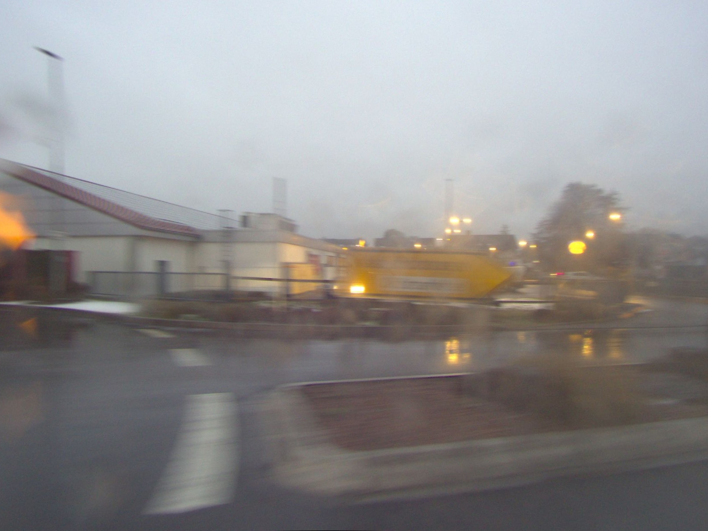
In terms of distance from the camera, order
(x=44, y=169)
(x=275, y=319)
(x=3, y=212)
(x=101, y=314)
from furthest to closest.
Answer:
1. (x=3, y=212)
2. (x=44, y=169)
3. (x=101, y=314)
4. (x=275, y=319)

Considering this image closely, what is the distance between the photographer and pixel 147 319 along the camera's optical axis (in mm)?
11427

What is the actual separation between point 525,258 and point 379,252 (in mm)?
1396

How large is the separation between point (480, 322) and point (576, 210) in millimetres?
9065

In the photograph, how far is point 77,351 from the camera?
2119 cm

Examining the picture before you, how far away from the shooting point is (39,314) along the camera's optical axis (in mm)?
14021

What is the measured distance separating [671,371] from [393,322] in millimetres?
6703

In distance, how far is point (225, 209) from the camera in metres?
25.9

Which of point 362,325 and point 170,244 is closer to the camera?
point 362,325

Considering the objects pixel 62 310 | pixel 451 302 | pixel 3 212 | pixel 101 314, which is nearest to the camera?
pixel 451 302

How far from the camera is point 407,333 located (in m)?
10.9

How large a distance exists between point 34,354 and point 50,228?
4.55 metres

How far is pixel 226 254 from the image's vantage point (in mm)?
26731

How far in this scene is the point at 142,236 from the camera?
72.3 ft

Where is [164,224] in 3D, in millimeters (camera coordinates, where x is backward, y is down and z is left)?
(-24724, -2280, 10976)

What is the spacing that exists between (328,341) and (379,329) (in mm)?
1658

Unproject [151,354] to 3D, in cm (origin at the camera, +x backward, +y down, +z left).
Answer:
(-2270, 455, 1082)

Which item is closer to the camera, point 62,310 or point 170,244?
point 62,310

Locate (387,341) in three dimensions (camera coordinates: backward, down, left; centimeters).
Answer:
(-1152, 193, -87)

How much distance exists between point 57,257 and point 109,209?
7.78m

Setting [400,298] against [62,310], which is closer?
[400,298]

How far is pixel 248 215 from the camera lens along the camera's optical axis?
30681mm

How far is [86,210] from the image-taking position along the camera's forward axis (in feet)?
70.7
